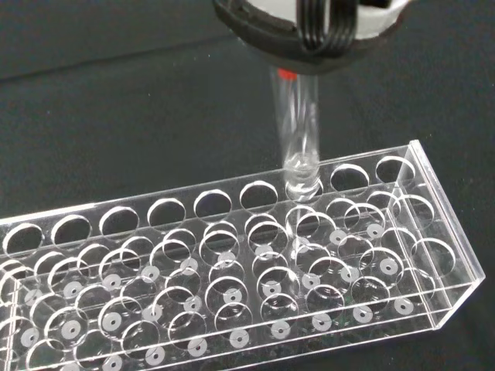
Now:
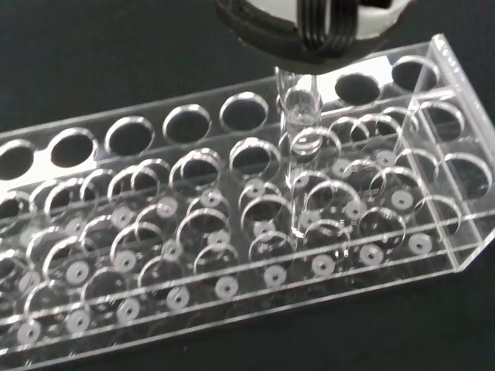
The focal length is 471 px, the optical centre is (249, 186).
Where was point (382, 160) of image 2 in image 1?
[372, 232]
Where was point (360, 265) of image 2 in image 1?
[353, 322]
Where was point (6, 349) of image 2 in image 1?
out of view
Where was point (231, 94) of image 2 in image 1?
[248, 182]
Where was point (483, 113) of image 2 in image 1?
[449, 207]
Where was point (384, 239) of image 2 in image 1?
[373, 304]
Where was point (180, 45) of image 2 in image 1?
[202, 122]
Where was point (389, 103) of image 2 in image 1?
[376, 189]
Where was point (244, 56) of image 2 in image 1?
[256, 133]
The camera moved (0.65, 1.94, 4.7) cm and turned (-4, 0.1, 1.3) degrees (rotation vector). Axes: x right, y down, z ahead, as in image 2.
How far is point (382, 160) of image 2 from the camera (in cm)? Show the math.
Match in image 1: (372, 232)
Lens distortion: small
Corrected for the turn = (372, 232) rotated by (4, -0.1, -1.3) degrees = (371, 196)
Shift in y = 196 - 160 = 36 px
Pixels from centre = 196 - 186 = 10 px
Depth = (focal length * move down - pixels from centre * move ahead) / shift = (471 * 1.94 - 10 * 4.7) / 36 = (913.74 - 47) / 36 = 866.74 / 36 = 24.1 cm
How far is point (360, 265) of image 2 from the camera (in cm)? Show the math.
Match in image 1: (353, 322)
Lens distortion: small
Corrected for the turn = (353, 322) rotated by (4, -0.1, -1.3) degrees = (353, 285)
Shift in y = 285 - 265 = 20 px
Pixels from centre = 285 - 186 = 99 px
Depth = (focal length * move down - pixels from centre * move ahead) / shift = (471 * 1.94 - 99 * 4.7) / 20 = (913.74 - 465.3) / 20 = 448.44 / 20 = 22.4 cm
